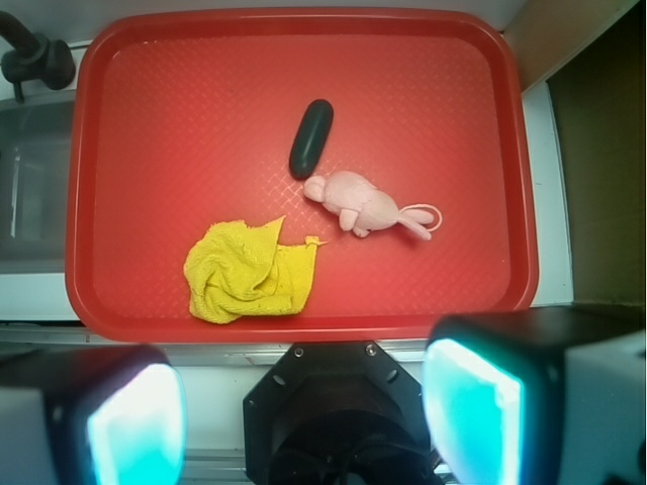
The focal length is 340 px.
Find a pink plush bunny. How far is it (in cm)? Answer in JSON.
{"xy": [362, 202], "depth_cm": 27.2}
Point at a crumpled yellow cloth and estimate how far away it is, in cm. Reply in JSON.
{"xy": [249, 272], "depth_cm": 27.9}
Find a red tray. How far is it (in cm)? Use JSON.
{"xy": [181, 112], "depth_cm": 31.0}
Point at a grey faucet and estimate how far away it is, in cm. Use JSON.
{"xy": [30, 56], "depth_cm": 29.7}
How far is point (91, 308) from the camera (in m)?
0.287
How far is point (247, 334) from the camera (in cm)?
28.3
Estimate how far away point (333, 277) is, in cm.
29.9
